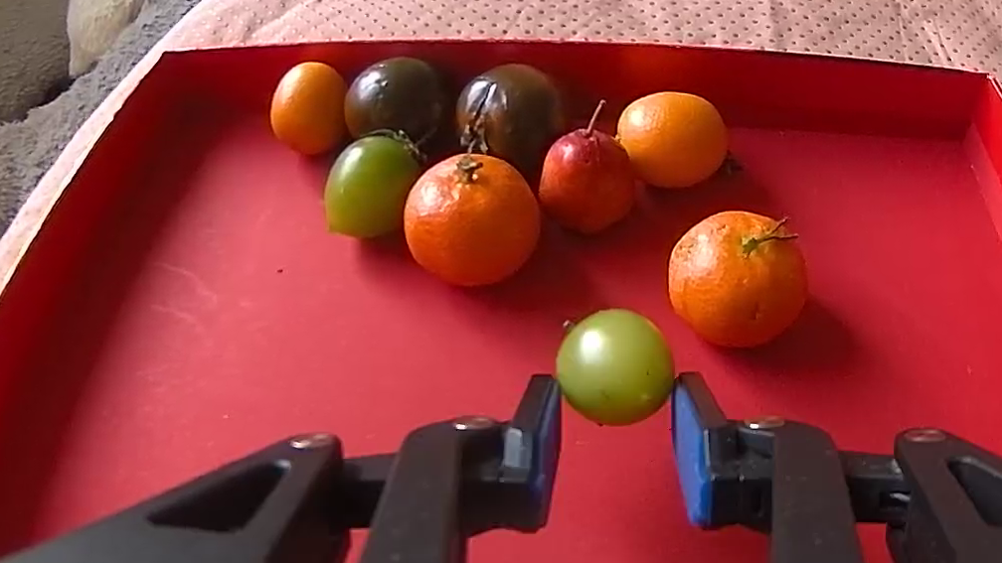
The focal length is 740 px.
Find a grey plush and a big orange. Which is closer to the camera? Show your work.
Grey plush: pixel (0, 56), depth ~ 66.7 cm
Big orange: pixel (469, 208), depth ~ 20.5 cm
Compare the depths: 20.5 < 66.7
Closer to the camera: big orange
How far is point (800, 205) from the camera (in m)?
0.25
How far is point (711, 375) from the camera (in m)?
0.20
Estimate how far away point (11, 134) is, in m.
0.58
